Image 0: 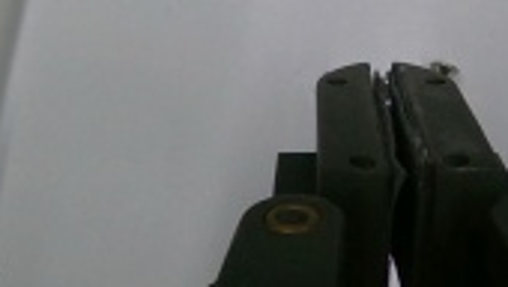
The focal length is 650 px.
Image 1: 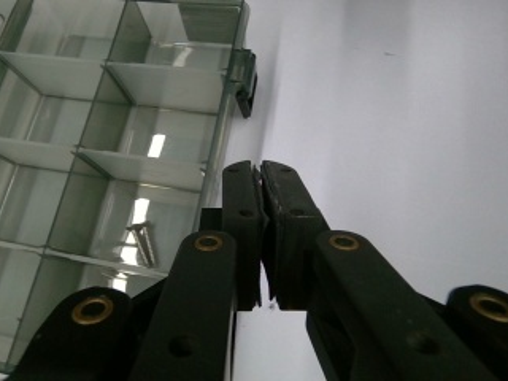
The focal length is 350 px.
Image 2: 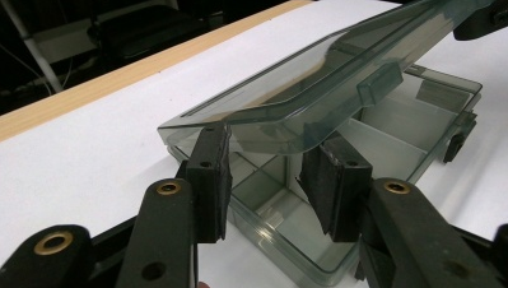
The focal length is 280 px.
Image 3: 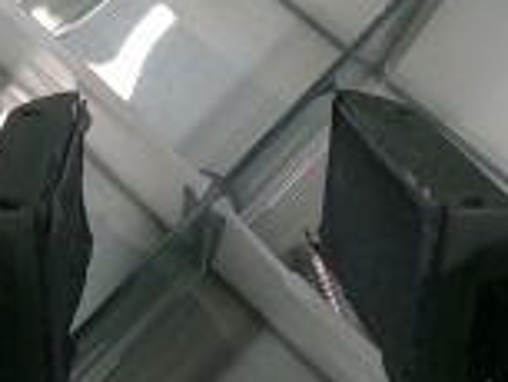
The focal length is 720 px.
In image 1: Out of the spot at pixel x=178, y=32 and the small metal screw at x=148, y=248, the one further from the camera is the spot at pixel x=178, y=32.
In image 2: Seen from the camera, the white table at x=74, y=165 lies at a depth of 0.228 metres.
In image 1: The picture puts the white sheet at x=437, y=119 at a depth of 0.199 metres.
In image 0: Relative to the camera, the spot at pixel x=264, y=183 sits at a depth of 0.148 metres.
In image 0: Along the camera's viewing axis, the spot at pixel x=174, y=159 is 0.151 metres out.
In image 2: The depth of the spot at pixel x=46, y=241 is 0.055 metres.
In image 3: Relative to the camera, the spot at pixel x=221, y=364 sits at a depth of 0.122 metres.
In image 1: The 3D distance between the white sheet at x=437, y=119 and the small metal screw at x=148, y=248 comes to 0.175 metres.
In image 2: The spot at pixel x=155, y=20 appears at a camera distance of 1.101 metres.
